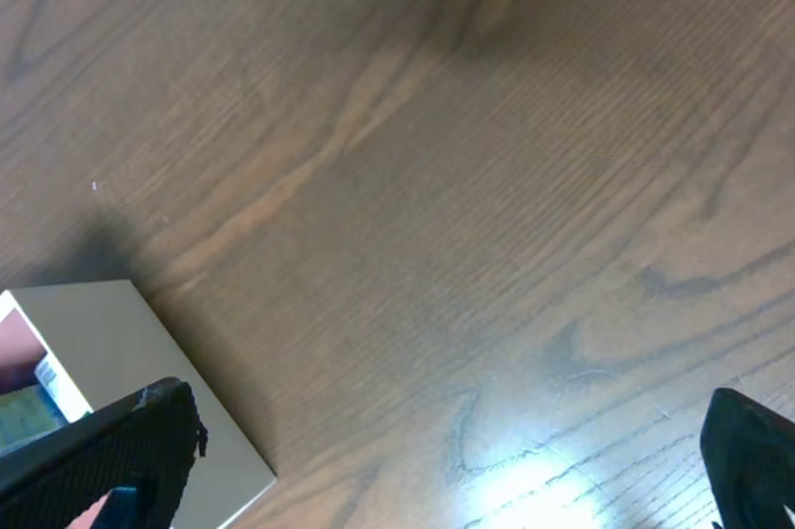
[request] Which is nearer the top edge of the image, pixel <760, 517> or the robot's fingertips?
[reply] The robot's fingertips are nearer the top of the image than pixel <760, 517>.
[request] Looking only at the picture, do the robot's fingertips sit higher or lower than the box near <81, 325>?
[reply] In the picture, the robot's fingertips appear lower than the box near <81, 325>.
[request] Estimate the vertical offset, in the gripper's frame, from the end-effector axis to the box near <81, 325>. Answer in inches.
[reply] Shift 4.7in down.
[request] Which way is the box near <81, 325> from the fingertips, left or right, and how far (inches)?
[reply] 9.1in left.
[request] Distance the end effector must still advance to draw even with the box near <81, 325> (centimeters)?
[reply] The box near <81, 325> is 20.4cm ahead.
